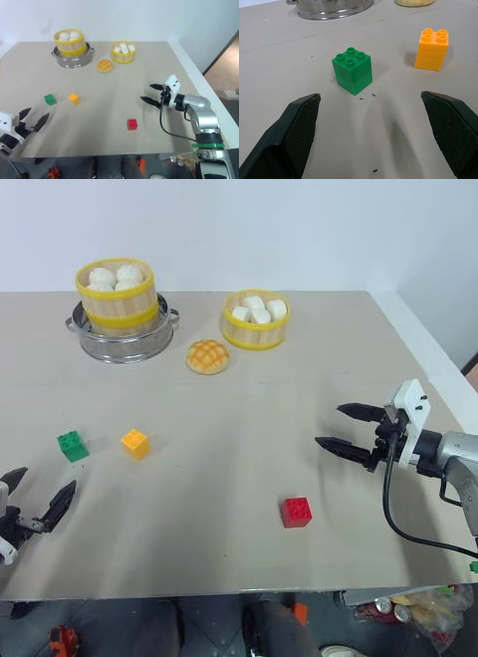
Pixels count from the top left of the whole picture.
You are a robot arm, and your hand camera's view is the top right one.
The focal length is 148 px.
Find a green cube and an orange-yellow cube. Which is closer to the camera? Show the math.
Green cube: at (351, 70), depth ≈ 13.8 cm
Orange-yellow cube: at (432, 49), depth ≈ 16.1 cm
Depths: 13.8 < 16.1
Answer: green cube
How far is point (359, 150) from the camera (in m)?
0.118
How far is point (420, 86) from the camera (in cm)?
16.4
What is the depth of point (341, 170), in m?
0.107
